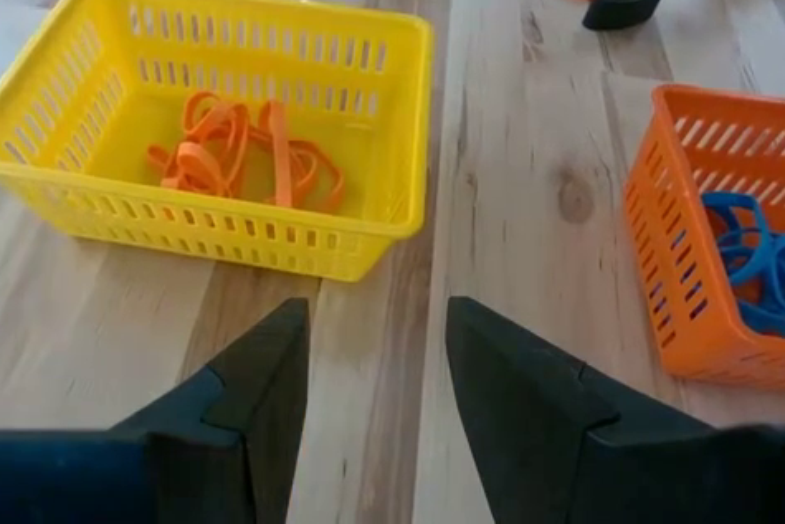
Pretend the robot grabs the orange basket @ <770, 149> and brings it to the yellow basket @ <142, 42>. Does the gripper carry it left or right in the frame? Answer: left
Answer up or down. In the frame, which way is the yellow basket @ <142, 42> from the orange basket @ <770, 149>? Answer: up
